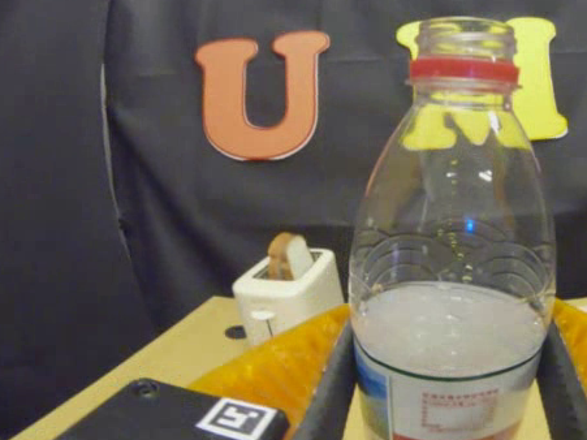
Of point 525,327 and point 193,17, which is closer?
point 525,327

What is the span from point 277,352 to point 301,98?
0.801m

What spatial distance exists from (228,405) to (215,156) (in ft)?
2.935

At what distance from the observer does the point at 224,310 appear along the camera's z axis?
92.3 cm

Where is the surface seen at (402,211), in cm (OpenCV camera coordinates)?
(2.6, -0.2, 10.1)

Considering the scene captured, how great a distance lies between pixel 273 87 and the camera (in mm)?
870

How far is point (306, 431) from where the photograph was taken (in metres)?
0.086

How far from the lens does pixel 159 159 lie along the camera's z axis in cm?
97.9

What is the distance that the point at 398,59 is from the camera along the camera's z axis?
776mm

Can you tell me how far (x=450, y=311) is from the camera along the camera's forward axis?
97 millimetres

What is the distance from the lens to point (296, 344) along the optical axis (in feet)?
0.415

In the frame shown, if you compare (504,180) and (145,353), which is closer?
(504,180)

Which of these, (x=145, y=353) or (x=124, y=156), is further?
(x=124, y=156)

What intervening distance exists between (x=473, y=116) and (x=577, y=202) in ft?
2.600

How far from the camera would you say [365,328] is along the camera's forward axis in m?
0.113

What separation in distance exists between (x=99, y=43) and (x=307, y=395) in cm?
112.0

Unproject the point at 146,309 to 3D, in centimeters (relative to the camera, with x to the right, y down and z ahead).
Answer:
(-41.7, 28.6, 110.2)
